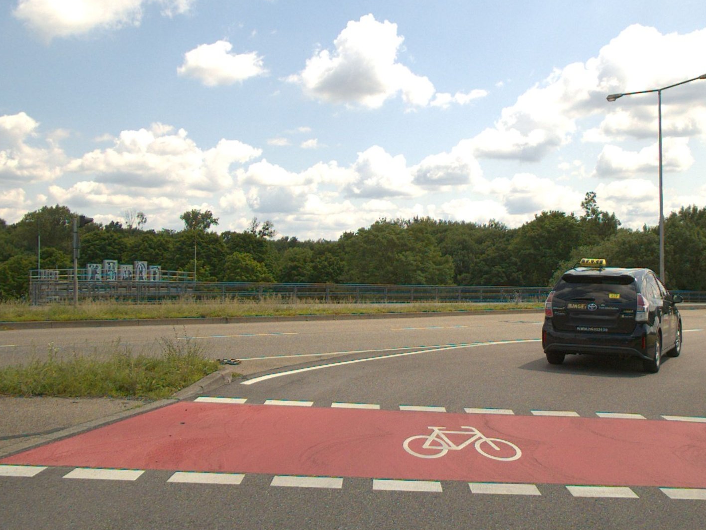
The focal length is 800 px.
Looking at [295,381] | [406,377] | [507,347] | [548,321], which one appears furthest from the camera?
[507,347]

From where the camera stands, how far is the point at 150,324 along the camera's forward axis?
1919cm

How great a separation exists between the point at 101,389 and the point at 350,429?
298cm

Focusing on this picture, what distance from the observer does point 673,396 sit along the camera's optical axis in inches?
380

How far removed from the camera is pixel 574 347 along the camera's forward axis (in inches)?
459

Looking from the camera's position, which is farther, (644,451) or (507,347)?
(507,347)

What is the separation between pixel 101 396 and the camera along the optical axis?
8.65 metres

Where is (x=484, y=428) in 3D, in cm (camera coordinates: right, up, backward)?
(127, -150, -766)

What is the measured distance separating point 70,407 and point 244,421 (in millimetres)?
1764

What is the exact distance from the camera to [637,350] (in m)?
11.4

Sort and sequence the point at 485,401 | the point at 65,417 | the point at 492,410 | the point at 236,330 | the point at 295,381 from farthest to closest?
the point at 236,330, the point at 295,381, the point at 485,401, the point at 492,410, the point at 65,417

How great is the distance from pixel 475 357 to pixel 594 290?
2.51 meters

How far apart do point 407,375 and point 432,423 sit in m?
3.03

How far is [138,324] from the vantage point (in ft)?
62.2

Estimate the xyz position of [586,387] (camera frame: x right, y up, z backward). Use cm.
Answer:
(305, -152, -1031)

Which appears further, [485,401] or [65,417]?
[485,401]

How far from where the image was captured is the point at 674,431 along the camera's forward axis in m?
7.69

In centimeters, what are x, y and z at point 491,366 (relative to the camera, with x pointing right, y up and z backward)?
(215, -149, -1231)

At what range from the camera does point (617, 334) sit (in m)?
11.6

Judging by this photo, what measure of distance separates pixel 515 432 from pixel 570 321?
4719 millimetres

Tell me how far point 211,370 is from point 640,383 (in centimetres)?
577

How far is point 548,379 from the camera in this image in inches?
433

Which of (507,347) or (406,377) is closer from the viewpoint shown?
(406,377)
